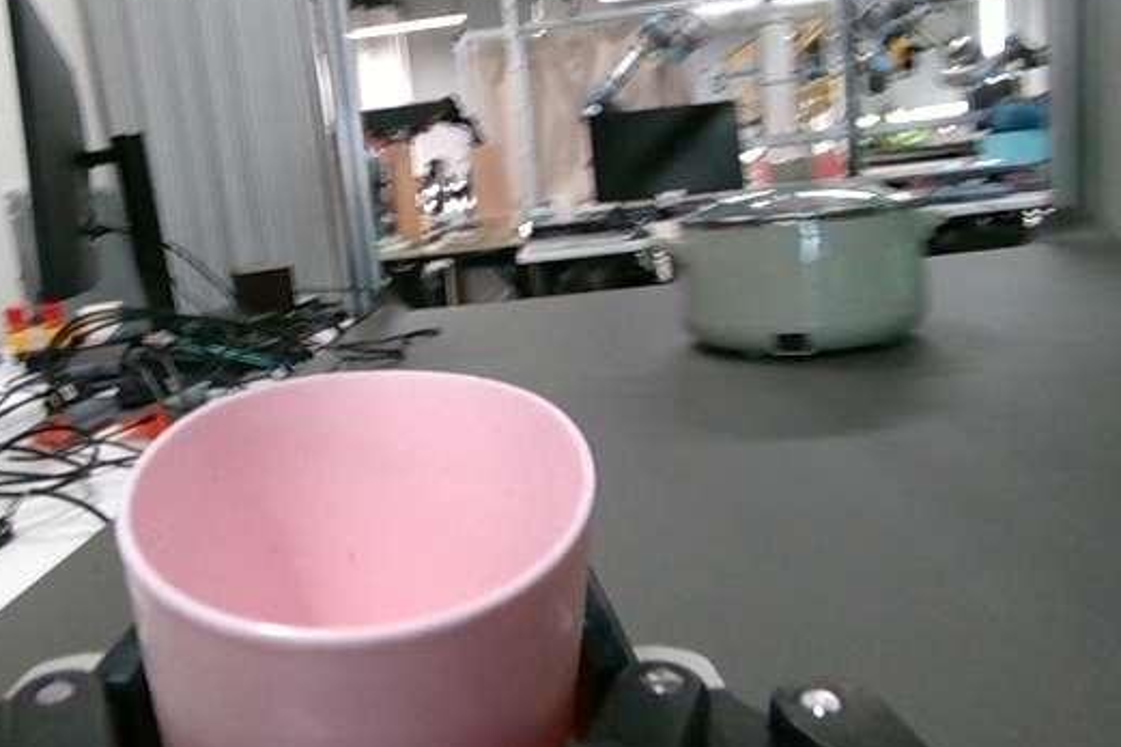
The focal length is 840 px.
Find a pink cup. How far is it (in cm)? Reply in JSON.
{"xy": [353, 547], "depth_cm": 16.0}
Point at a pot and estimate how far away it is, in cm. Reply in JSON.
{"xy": [803, 268], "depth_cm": 78.2}
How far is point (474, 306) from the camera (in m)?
1.44
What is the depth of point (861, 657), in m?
0.33
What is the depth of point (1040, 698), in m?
0.29
